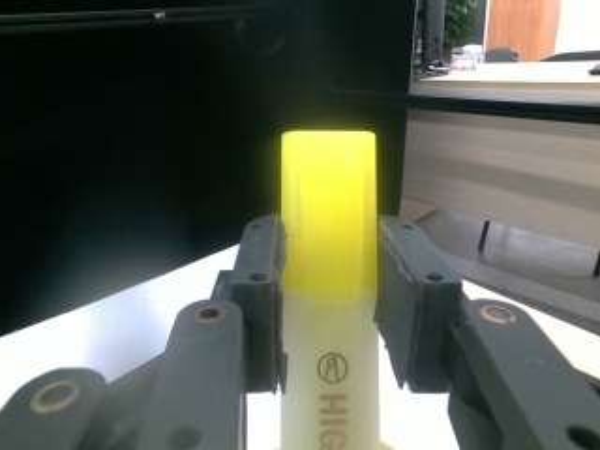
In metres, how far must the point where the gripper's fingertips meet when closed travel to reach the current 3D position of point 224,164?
0.975

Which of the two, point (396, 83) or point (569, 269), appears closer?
point (396, 83)

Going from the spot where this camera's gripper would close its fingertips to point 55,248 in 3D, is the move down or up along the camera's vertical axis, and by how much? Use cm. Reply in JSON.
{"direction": "down", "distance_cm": 4.4}

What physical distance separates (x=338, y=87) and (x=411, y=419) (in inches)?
45.11

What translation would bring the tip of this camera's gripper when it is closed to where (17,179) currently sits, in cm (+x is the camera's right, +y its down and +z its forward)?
(-56.6, -9.7, 67.8)

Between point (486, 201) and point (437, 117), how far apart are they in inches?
13.73

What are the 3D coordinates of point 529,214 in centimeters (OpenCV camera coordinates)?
(75.9, -3.4, 135.7)

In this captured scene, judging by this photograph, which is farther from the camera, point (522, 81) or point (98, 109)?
point (522, 81)

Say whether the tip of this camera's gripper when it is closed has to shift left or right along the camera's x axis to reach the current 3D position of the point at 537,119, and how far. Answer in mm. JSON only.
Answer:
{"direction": "right", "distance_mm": 515}

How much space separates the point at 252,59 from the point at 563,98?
750 mm

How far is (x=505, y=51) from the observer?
2.129 m

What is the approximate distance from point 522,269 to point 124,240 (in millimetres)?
1433

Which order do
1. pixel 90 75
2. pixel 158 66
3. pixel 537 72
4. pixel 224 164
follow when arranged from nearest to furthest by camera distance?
pixel 90 75 < pixel 158 66 < pixel 224 164 < pixel 537 72

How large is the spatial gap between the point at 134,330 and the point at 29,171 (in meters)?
0.581

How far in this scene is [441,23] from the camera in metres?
1.817

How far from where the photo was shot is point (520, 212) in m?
1.379

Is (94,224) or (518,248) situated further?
(518,248)

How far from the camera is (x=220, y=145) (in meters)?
1.046

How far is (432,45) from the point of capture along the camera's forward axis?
177.1 cm

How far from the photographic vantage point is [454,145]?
1469 millimetres

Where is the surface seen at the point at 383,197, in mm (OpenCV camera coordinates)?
(270, -88, 1332)

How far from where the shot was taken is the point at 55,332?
0.420m

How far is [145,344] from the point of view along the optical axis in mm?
390

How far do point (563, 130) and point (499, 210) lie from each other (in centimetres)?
33.5

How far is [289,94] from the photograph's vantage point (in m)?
1.151

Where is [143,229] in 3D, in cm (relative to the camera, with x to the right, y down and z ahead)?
(-36.8, 1.1, 94.9)

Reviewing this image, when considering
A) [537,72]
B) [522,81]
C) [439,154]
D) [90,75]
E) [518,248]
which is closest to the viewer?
[90,75]
